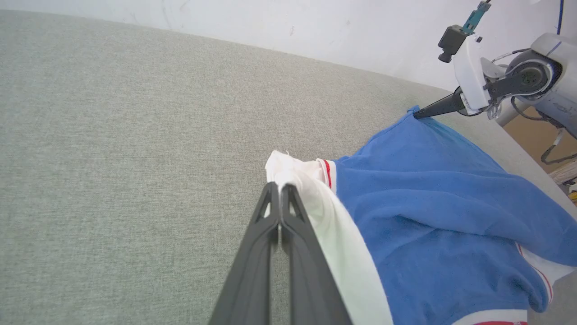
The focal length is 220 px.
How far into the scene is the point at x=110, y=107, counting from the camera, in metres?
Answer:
Maybe 0.203 m.
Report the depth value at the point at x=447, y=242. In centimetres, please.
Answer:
Somewhere near 21.9 cm.
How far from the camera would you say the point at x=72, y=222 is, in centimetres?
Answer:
About 14.2 cm from the camera.
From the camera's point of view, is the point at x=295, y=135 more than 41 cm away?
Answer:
No
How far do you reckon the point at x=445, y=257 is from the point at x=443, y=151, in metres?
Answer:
Looks like 0.163 m.
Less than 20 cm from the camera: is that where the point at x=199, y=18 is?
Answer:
No
